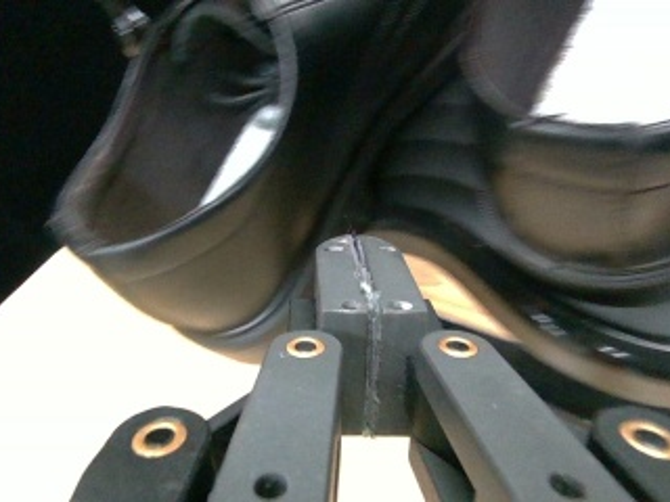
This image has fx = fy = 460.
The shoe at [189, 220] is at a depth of 13.4 cm.
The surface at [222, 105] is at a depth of 20.1 cm.
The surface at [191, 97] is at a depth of 19.4 cm.
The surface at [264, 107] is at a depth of 20.5 cm.
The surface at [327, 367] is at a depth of 6.8 cm.
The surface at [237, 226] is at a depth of 14.5 cm.
